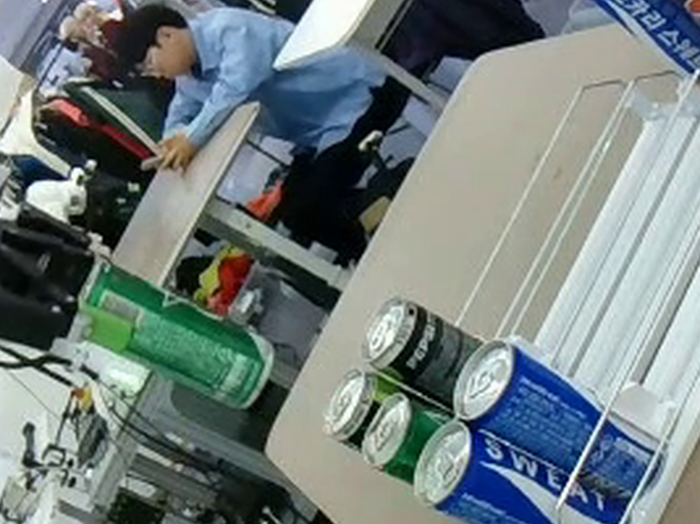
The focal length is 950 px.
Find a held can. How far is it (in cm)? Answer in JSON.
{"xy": [166, 336], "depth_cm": 59.0}
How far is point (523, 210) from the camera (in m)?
0.921
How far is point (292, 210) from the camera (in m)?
2.955
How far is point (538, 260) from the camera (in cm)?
85.2
